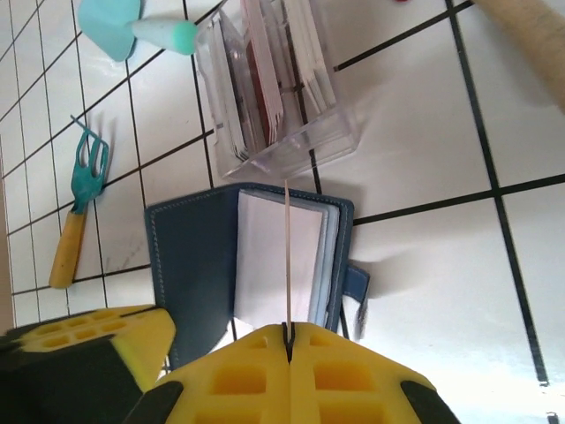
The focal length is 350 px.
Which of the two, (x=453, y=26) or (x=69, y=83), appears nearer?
(x=453, y=26)

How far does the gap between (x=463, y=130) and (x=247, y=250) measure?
147 millimetres

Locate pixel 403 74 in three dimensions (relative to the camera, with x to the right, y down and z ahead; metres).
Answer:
(0.070, -0.082, 0.201)

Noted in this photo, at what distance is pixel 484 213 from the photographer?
0.178 meters

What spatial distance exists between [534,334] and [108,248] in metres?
0.393

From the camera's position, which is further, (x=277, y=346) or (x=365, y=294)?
(x=365, y=294)

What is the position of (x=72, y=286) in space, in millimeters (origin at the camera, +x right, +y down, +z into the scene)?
(-271, 92, 448)

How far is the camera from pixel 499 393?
0.175 m

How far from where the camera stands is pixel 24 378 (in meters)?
0.129

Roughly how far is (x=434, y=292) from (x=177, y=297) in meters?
0.143

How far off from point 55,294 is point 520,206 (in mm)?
543

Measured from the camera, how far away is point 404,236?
202mm

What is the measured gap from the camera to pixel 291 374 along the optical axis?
0.215 ft

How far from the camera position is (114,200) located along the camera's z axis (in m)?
0.386

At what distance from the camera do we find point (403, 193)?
0.202 m

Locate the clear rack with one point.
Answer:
(274, 98)

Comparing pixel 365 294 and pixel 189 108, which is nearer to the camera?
pixel 365 294

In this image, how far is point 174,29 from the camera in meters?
0.273
